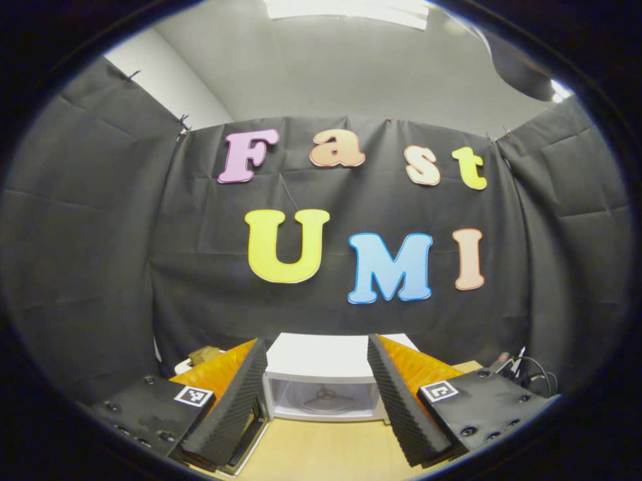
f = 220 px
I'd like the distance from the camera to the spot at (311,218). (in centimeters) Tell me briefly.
The spot at (311,218) is at a depth of 86 cm.
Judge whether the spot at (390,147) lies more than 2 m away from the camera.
no
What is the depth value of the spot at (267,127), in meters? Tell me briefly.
The distance between the lens and the spot at (267,127) is 0.98 m.
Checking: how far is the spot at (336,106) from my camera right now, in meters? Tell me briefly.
In camera coordinates, the spot at (336,106) has a depth of 1.97 m.
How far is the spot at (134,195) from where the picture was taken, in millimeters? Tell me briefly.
From where the picture was taken, the spot at (134,195) is about 688 mm away.
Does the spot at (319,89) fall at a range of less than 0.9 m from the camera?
no
